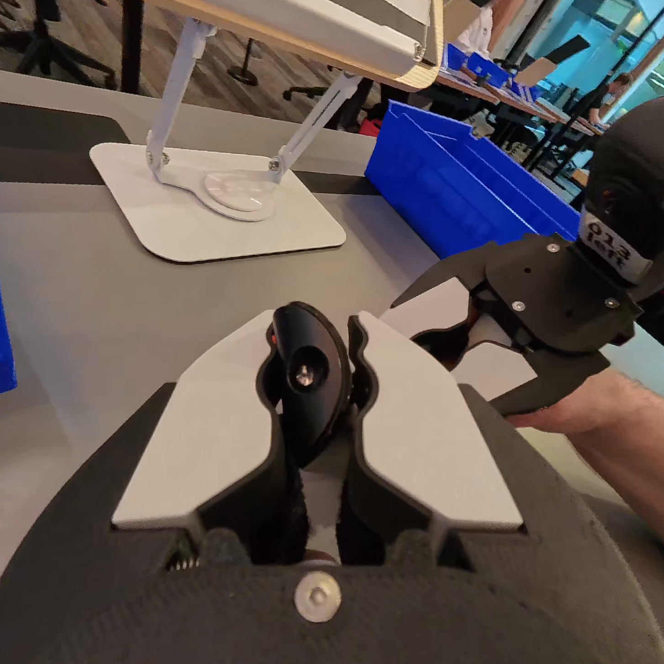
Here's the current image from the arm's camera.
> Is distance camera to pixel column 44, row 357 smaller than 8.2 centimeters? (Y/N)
N
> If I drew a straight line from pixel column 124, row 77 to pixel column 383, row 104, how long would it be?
169.6 centimeters
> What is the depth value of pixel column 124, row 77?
163.1 centimeters
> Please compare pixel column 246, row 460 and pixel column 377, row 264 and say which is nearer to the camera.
pixel column 246, row 460
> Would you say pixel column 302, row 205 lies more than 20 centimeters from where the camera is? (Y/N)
Y
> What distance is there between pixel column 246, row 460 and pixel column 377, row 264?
37.7 centimeters
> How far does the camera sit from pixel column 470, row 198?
44.9 centimeters
